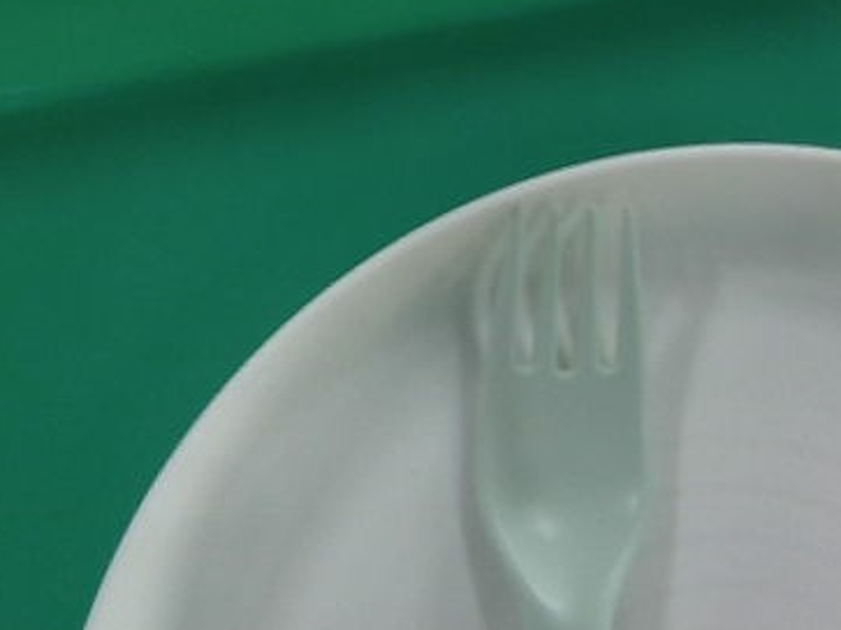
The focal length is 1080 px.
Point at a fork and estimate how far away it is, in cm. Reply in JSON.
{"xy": [559, 441], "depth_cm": 15.3}
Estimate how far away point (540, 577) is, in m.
0.152
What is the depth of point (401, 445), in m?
0.155
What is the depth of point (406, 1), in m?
0.159
